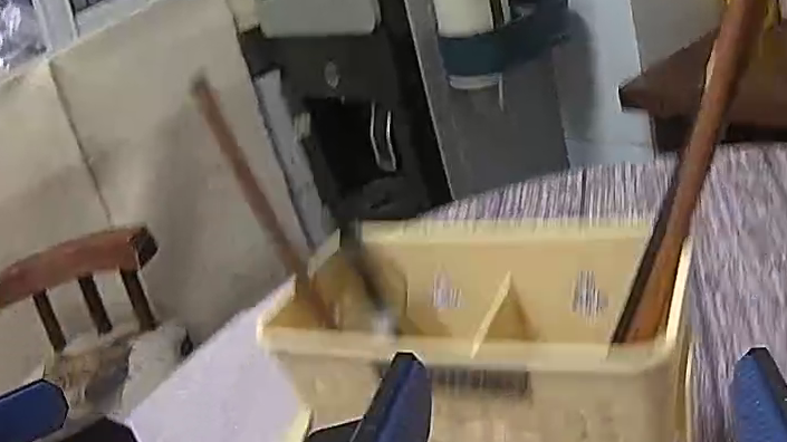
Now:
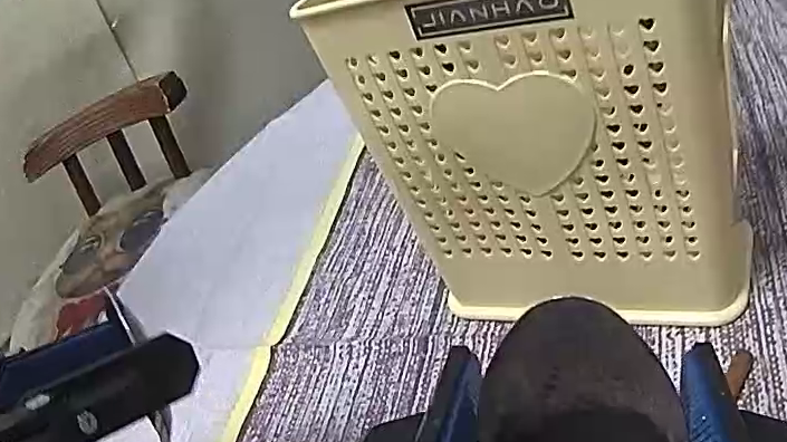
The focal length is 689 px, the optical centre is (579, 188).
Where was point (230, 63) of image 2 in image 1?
[202, 206]
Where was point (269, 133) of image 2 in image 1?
[236, 330]
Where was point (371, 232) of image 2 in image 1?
out of view
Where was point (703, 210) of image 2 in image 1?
out of view
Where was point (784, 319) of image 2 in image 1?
out of view
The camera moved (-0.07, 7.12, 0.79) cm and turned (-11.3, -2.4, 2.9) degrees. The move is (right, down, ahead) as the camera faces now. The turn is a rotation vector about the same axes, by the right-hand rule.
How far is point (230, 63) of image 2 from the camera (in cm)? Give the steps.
In image 1: (202, 206)
Lens distortion: too large to triangulate
Depth by eye: about 95.4 cm
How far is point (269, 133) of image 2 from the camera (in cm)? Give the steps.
In image 1: (236, 330)
Lens distortion: too large to triangulate
Depth by eye: about 50.9 cm
